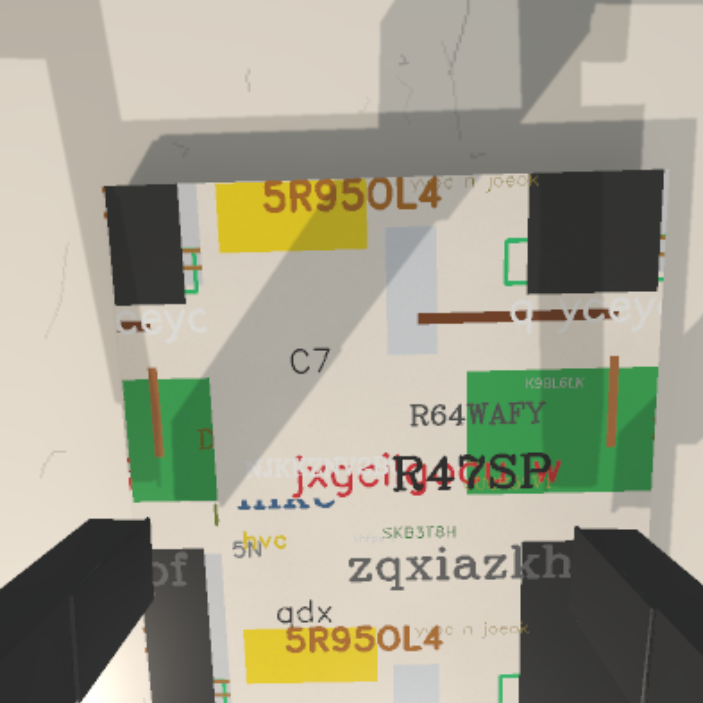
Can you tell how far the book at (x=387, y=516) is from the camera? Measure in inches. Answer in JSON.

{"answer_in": 4.9}

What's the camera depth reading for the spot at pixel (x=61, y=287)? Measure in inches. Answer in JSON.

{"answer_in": 5.2}

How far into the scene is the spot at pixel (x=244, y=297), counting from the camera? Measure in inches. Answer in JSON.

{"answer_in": 4.8}

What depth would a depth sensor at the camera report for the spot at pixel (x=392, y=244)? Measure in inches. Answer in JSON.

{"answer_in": 4.7}

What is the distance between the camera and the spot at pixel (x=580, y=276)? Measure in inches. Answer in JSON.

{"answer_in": 4.7}

